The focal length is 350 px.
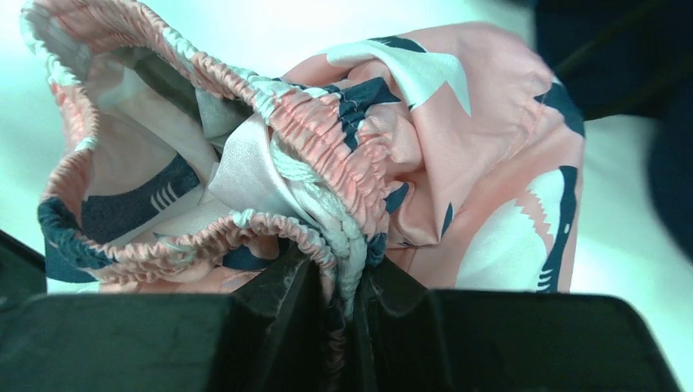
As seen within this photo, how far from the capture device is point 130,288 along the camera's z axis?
0.10 m

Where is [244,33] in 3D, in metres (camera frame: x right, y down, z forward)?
(-0.076, -0.124, 0.269)

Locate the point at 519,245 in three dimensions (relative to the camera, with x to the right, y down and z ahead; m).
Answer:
(0.071, 0.020, 0.141)

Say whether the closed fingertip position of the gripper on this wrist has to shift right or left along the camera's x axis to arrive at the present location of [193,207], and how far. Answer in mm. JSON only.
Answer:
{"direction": "left", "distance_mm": 56}

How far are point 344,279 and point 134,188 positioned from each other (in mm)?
85

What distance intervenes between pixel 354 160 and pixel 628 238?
9.61 inches

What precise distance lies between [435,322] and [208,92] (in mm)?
102

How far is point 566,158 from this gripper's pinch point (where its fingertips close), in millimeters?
106

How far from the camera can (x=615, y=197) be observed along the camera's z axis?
0.797 ft

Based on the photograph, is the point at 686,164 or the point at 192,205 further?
the point at 686,164

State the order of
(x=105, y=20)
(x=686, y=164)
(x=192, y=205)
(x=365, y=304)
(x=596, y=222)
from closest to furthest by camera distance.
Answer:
(x=365, y=304)
(x=105, y=20)
(x=192, y=205)
(x=686, y=164)
(x=596, y=222)

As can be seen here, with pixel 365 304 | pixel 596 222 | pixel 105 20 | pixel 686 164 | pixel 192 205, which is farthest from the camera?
pixel 596 222

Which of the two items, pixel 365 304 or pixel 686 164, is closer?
pixel 365 304

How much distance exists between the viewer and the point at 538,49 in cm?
25.2

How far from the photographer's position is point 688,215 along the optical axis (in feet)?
0.71

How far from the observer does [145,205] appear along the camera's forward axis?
0.425ft

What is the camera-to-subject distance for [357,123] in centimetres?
9.9

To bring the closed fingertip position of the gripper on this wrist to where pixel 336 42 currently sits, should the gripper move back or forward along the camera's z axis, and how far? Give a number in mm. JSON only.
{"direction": "forward", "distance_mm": 115}

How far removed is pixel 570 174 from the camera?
15.3 centimetres

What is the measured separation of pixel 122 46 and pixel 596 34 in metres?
0.27

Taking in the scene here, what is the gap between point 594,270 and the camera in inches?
9.38

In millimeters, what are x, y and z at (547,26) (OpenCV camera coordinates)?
(146, -120, 249)

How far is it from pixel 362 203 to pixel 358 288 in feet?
0.08

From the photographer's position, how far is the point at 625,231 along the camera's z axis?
24.0cm

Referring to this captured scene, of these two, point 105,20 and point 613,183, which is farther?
point 613,183

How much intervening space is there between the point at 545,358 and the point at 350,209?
6.4cm

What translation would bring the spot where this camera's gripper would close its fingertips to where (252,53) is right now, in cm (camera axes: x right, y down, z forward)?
(-6.7, -12.6, 11.8)
